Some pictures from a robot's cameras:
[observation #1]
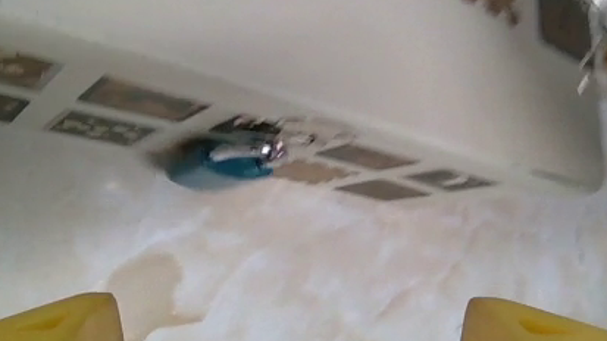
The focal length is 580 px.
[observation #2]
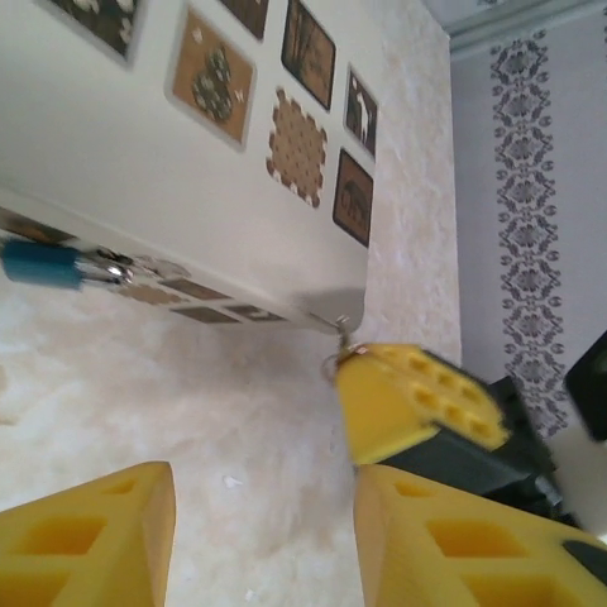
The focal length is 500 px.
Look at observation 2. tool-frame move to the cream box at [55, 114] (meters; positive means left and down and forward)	(0.053, -0.061, 0.064)
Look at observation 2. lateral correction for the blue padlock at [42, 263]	left
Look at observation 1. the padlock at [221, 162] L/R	left
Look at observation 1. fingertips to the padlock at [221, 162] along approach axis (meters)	0.077
